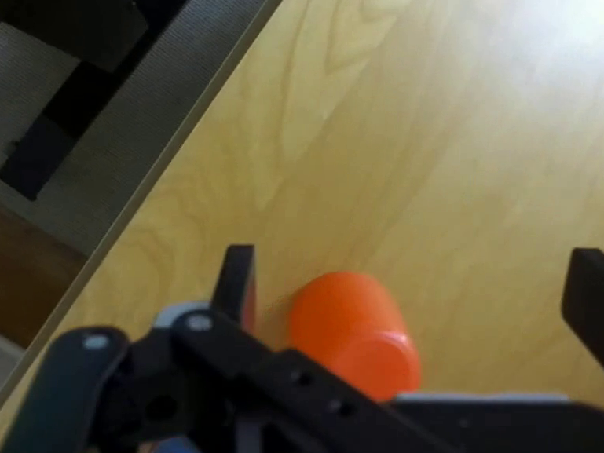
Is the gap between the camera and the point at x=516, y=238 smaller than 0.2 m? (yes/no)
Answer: No.
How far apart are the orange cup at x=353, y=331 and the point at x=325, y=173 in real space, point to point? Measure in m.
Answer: 0.112 m.
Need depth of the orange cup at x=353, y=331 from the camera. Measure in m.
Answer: 0.314 m.
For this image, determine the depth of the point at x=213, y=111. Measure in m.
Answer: 0.363 m.
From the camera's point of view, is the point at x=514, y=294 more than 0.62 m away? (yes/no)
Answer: No.
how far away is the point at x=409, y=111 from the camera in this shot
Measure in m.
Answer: 0.377 m.
